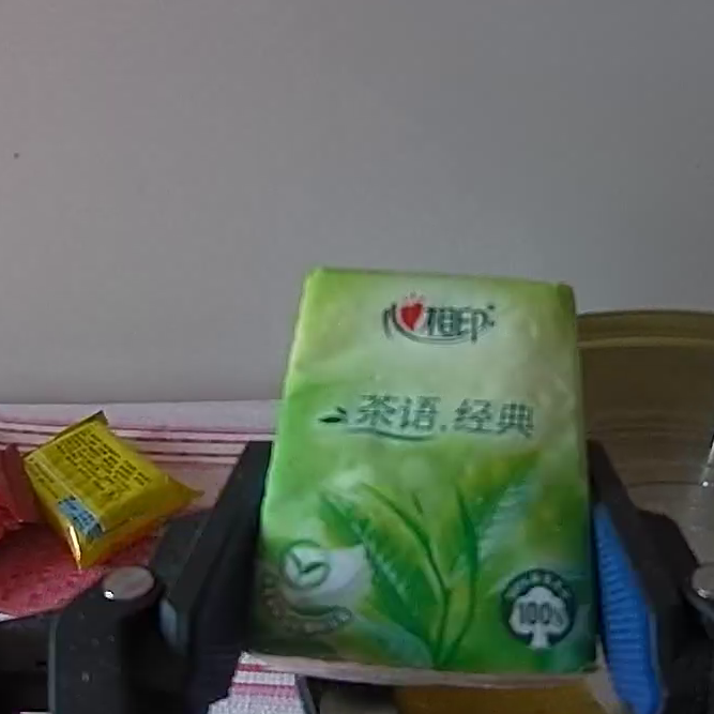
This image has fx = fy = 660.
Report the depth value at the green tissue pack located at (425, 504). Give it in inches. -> 3.7 inches
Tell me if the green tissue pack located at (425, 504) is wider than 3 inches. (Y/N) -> N
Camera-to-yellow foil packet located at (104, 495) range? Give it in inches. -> 9.2 inches
